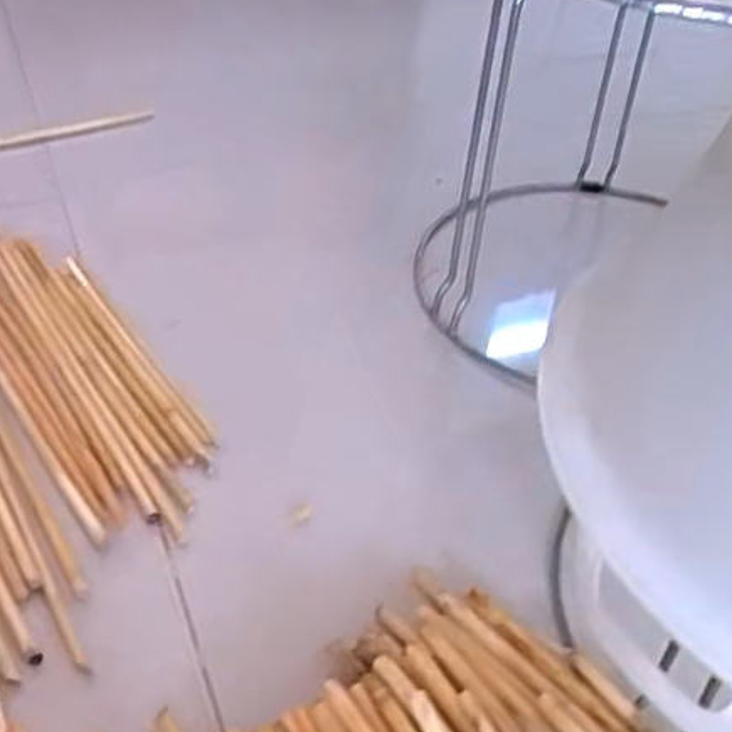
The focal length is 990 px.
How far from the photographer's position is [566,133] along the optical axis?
3.277ft

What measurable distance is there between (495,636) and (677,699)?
6.65 inches

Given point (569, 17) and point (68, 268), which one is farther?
point (68, 268)

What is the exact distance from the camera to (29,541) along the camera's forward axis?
651 mm

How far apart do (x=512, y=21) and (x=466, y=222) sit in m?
0.313

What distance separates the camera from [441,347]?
9.181 ft

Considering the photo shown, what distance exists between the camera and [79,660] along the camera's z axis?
58.4cm

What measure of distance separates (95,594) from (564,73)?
58.6 centimetres

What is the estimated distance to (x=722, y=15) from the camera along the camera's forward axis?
2.157 feet

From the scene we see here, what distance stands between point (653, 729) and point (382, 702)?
154mm

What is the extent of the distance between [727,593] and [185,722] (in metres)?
0.312

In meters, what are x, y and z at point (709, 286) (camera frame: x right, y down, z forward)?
(0.158, -0.036, 0.454)

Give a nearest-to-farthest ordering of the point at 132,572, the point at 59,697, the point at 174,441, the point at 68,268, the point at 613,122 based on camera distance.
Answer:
the point at 59,697, the point at 132,572, the point at 174,441, the point at 68,268, the point at 613,122

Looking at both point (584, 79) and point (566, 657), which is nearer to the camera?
point (566, 657)

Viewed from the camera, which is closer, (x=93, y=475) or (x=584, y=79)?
(x=93, y=475)

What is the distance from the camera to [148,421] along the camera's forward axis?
75.4cm

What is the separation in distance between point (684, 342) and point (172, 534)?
368mm

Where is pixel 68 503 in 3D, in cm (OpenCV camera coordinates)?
(-20.4, 9.4, 68.1)

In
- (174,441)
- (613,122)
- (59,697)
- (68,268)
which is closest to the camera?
(59,697)

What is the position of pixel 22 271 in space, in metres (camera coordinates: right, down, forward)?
(-0.302, -0.083, 0.882)

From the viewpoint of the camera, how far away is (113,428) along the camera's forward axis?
74.4 centimetres

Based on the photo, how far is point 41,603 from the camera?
0.620 m

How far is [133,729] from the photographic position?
1.827 feet
